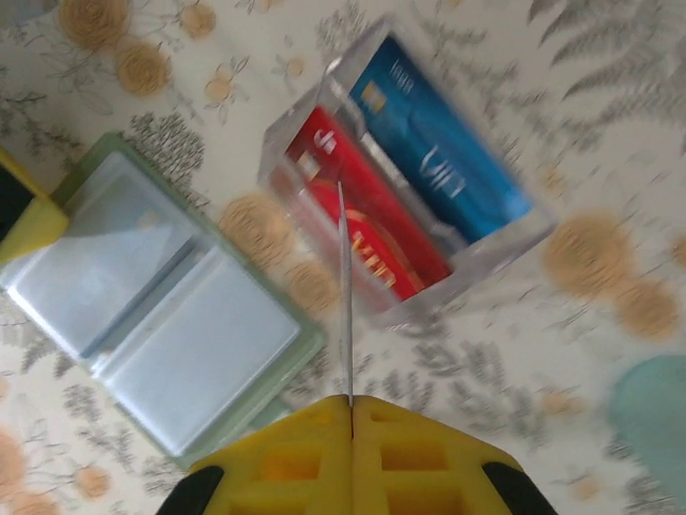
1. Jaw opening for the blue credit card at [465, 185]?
3.1 cm
